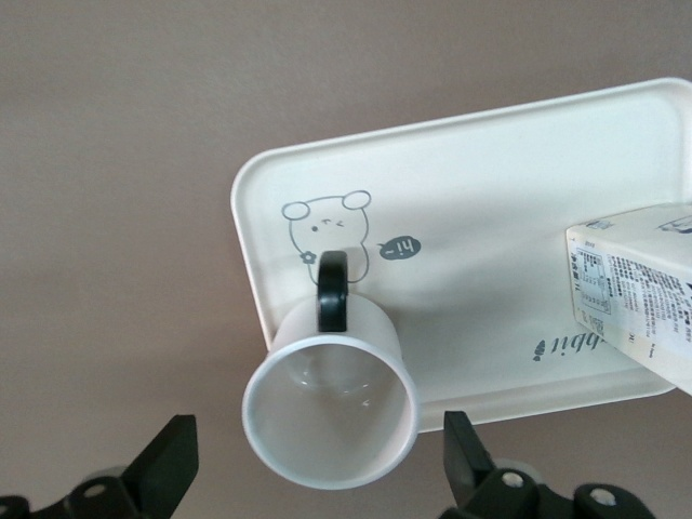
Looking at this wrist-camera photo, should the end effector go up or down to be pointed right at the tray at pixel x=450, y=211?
up
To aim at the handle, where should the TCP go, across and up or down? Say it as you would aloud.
zero centimetres right, five centimetres up
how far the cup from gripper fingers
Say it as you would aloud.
fourteen centimetres
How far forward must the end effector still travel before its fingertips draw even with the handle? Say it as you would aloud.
six centimetres
